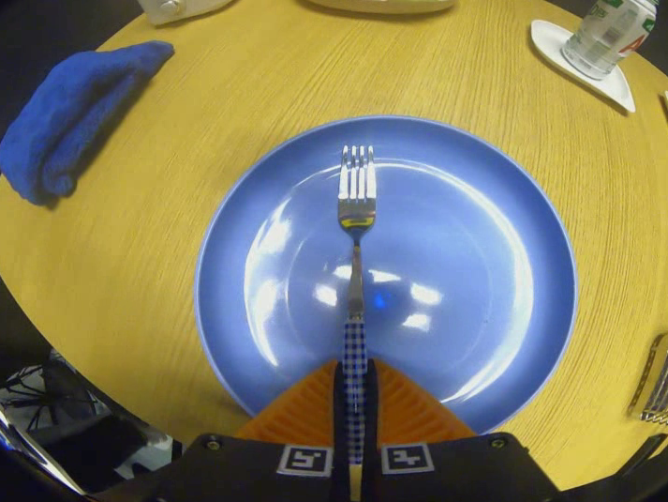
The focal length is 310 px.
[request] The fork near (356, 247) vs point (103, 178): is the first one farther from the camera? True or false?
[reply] False.
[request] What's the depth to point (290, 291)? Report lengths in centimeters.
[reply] 16.3 centimeters.
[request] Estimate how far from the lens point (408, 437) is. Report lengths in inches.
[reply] 3.0 inches.
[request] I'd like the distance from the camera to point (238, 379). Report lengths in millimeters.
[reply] 136 millimeters.
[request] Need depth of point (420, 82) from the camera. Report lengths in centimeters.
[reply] 20.2 centimeters.
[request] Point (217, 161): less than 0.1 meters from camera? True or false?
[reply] False.
